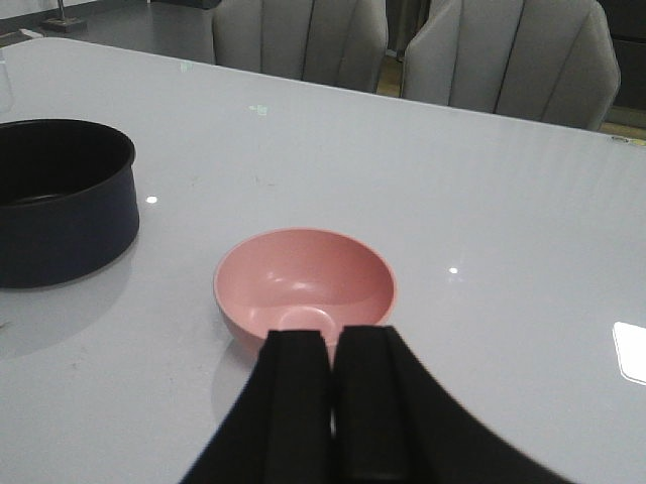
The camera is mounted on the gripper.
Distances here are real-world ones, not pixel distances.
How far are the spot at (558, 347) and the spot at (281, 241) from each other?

242 mm or so.

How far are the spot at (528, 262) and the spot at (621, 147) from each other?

390 mm or so.

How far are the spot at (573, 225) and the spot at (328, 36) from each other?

956 mm or so.

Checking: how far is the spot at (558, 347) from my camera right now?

It's 406 mm away.

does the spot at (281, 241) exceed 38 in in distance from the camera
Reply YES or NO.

NO.

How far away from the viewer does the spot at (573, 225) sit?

Roughly 567 mm from the viewpoint.

